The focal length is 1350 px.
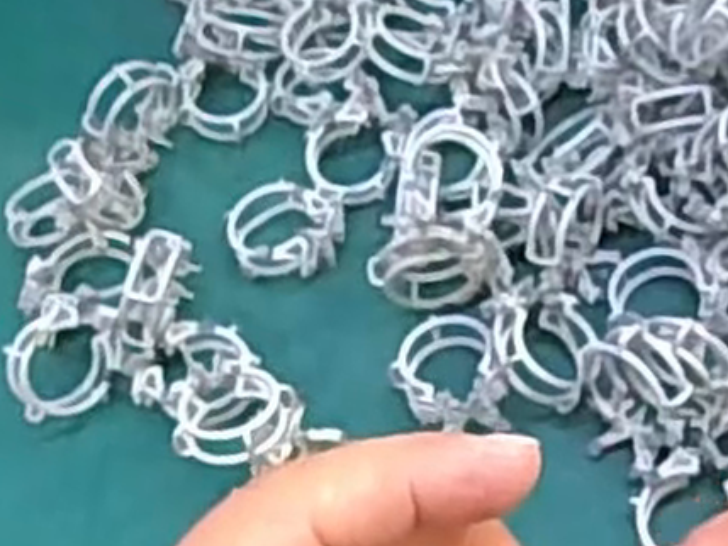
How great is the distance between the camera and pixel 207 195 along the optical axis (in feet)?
1.231

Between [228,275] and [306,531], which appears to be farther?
[228,275]

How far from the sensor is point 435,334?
33.5cm

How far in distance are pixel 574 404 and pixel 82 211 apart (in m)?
0.137

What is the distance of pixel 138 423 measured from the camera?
33.9cm

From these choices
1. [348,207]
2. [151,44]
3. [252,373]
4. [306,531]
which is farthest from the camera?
[151,44]

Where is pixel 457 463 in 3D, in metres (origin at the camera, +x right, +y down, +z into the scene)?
(0.015, 0.029, 0.210)

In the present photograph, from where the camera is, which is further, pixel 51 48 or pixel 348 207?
pixel 51 48

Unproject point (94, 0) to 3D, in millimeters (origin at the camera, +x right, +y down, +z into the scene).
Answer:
(-83, -85, 423)

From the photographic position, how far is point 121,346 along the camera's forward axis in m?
0.335

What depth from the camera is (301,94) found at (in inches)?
15.05

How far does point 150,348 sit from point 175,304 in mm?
17

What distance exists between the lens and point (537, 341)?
1.075 ft

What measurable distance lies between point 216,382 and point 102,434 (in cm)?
3.5

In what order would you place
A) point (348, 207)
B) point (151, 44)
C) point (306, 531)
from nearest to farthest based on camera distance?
point (306, 531)
point (348, 207)
point (151, 44)

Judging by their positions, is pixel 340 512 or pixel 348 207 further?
pixel 348 207

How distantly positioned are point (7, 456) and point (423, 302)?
10.7 cm

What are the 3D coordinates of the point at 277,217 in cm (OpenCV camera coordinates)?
(-2.3, -1.5, 36.1)

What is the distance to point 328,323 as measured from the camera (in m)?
0.350

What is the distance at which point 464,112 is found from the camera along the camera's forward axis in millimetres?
355

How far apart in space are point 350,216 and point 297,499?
0.158 meters

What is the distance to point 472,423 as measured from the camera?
317 millimetres

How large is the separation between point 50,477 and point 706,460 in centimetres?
15.5
